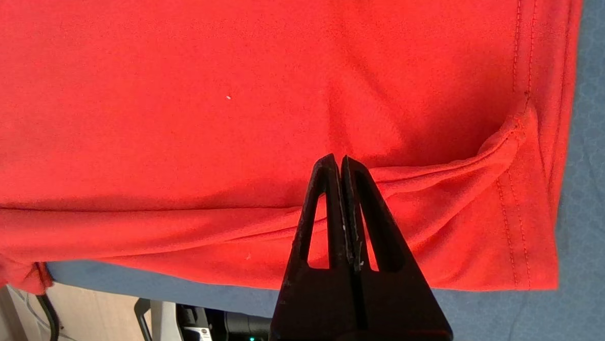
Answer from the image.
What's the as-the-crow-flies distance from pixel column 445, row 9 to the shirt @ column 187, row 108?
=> approx. 6.3 inches
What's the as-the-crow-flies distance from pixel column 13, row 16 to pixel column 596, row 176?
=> approx. 15.0 inches
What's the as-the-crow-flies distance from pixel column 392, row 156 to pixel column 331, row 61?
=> approx. 2.5 inches
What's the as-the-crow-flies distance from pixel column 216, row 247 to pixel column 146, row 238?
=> approx. 1.9 inches
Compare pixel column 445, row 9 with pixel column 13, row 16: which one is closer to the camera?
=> pixel column 445, row 9
